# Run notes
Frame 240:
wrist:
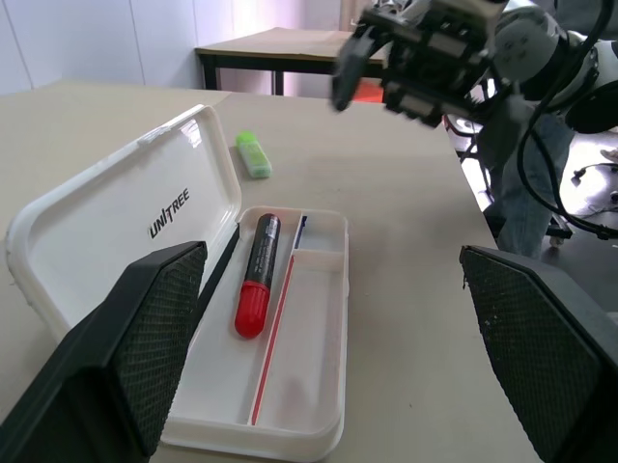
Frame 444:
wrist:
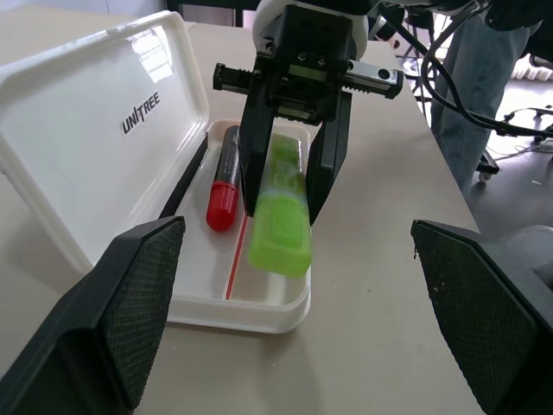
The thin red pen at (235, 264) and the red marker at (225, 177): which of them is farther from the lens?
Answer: The red marker
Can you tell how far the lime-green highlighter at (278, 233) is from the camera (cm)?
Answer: 13.9 cm
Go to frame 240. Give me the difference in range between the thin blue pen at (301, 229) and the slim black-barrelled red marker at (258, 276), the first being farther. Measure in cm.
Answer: 6.6 cm
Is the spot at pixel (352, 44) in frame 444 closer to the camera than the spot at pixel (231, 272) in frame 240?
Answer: Yes
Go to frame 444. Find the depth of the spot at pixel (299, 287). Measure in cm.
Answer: 17.5 cm
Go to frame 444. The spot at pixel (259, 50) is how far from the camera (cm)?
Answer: 16.8 cm
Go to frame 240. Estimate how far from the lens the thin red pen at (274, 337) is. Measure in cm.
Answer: 21.2 cm
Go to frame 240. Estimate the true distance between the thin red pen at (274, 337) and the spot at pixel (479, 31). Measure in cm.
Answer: 20.8 cm
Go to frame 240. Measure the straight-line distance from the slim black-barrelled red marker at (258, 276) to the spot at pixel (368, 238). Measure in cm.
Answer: 11.0 cm
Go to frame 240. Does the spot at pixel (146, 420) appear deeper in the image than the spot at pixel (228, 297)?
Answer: No
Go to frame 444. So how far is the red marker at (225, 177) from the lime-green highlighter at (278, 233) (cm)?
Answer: 10.0 cm
